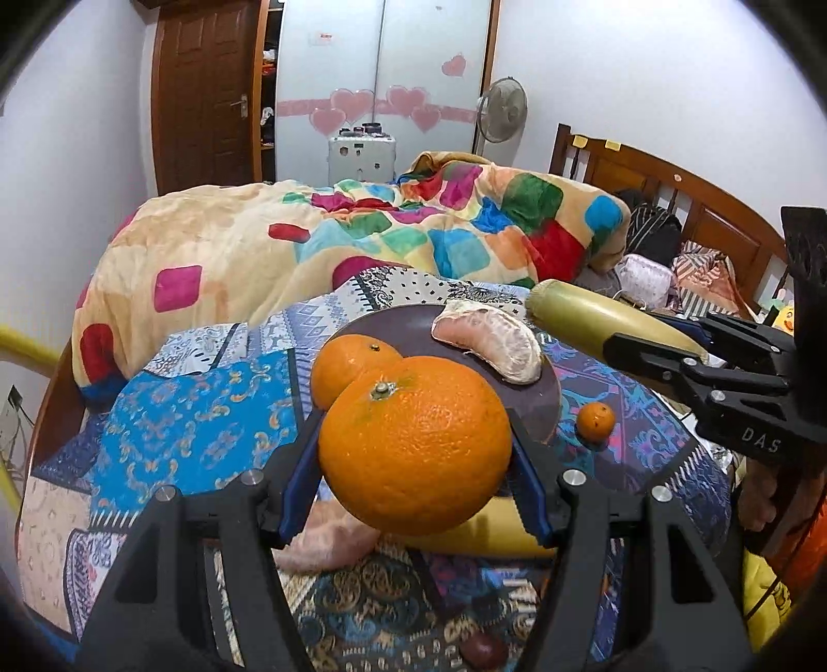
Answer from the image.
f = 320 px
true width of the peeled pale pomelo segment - 2 inches
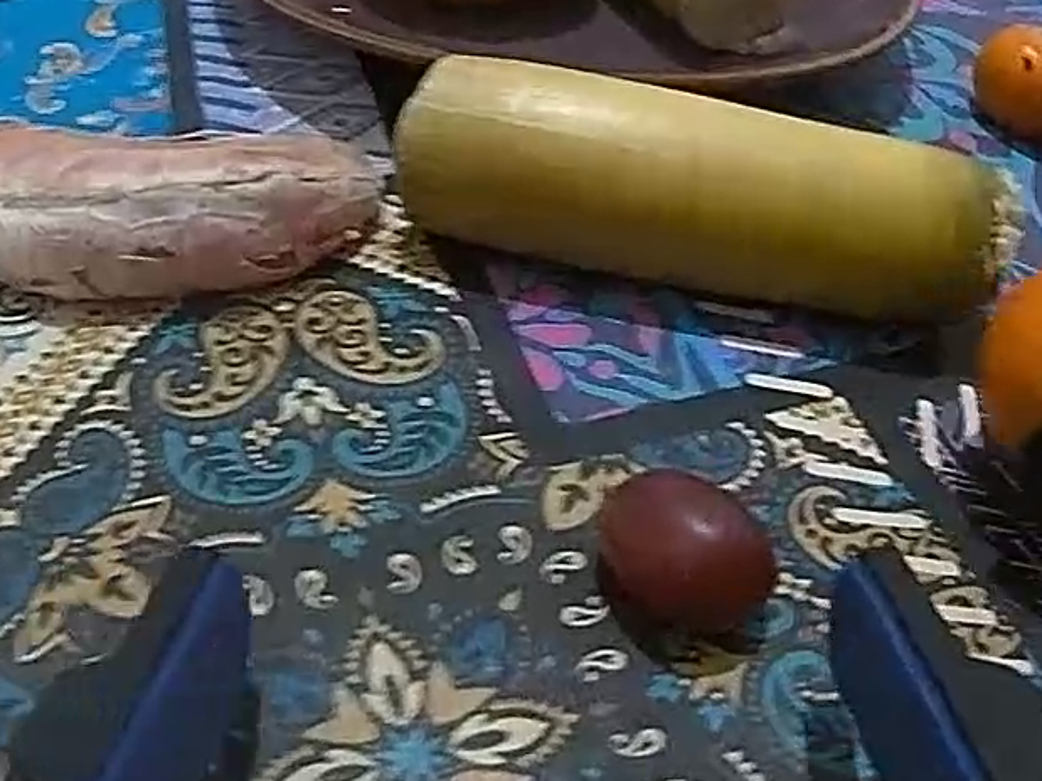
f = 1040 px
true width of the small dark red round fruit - 1 inch
